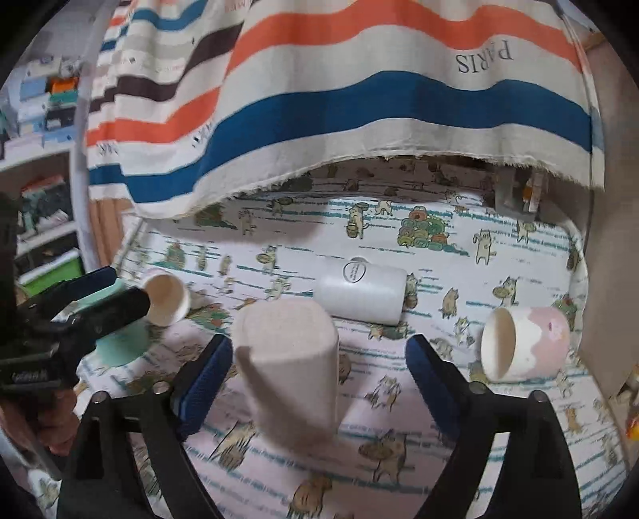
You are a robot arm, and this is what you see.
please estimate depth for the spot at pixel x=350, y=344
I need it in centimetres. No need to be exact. Around 28 cm
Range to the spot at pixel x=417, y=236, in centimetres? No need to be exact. Around 33 cm
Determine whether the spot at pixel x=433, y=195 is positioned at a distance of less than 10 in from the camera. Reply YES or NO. NO
